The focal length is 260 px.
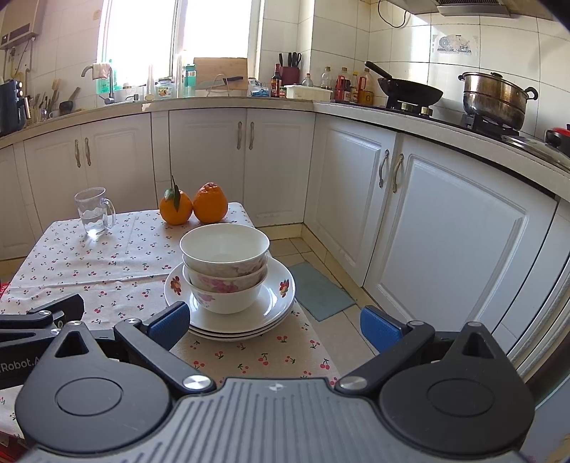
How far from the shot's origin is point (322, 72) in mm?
1389

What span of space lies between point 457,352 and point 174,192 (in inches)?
23.16

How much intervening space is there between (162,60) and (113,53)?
37.4 cm

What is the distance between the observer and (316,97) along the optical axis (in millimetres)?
1282

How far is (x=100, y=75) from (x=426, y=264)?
72.58 inches

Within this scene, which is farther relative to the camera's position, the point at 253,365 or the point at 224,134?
the point at 224,134

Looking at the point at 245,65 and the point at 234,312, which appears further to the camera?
the point at 245,65

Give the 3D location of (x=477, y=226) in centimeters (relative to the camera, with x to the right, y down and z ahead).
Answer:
(55.1, -5.1, 57.2)

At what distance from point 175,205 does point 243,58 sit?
145.4 cm

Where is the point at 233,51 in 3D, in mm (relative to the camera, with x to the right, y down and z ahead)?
(-295, -1335, 1458)

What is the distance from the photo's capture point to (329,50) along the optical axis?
133.6 cm

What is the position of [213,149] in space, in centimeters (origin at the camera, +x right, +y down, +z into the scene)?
(-31.3, -47.8, 124.8)

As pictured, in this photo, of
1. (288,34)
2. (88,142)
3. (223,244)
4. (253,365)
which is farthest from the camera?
(288,34)

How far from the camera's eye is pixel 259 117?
123.0 cm

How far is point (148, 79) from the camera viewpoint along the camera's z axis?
4.162 ft

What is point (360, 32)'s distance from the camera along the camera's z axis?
1.312 m

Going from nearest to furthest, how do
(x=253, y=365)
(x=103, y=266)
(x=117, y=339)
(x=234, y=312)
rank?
(x=117, y=339), (x=253, y=365), (x=234, y=312), (x=103, y=266)

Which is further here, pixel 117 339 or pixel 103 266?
pixel 103 266

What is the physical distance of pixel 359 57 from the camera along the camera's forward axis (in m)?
1.406

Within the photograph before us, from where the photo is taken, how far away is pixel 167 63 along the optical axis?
53.20 inches

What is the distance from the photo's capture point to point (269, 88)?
1.550 m

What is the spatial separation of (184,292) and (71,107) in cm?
170.2

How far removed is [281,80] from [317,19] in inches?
19.74
